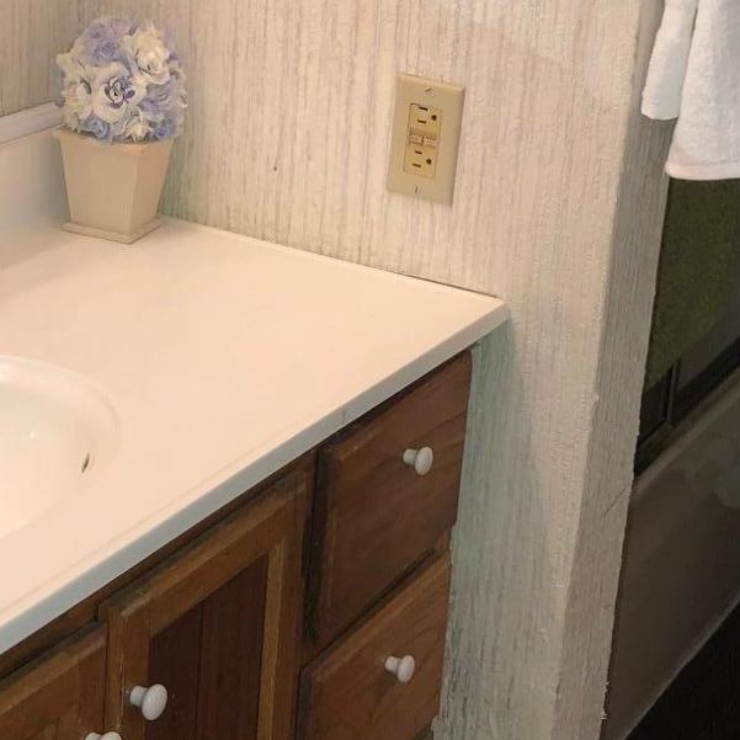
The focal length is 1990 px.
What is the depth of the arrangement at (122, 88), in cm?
194.6
